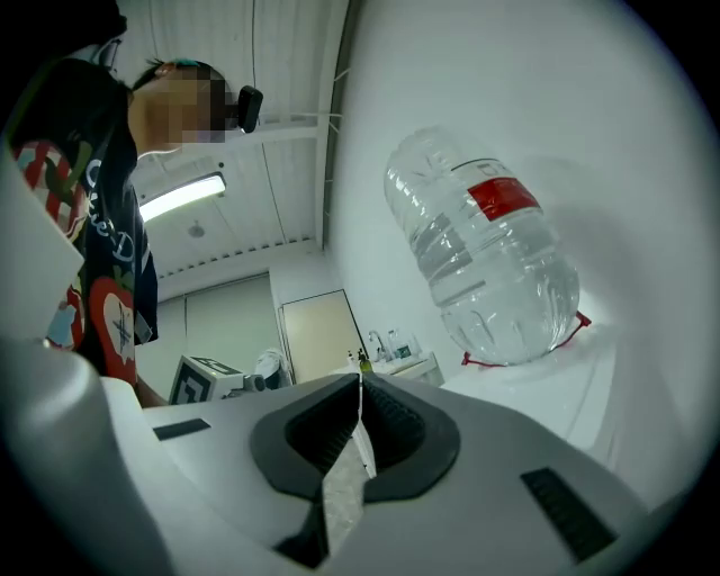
> Report the depth value at the bottle seen at (489, 264). Measure in metres. A rough figure will do.
0.2 m.
> Compute the depth of the spot at (438, 233) in camera coordinates. Measure in metres. A rough figure will do.
0.2 m.
> Distance of the spot at (468, 190) relative to the bottle seen at (489, 264)? Measure in metres. A rough figure will do.
0.1 m.
> How far does the spot at (290, 195) lie from the point of view of this shot?
[a] 1.9 m [b] 0.9 m
a
> Check which of the spot at (468, 190) and the spot at (281, 290) is farther from the camera.
[a] the spot at (468, 190) [b] the spot at (281, 290)
b
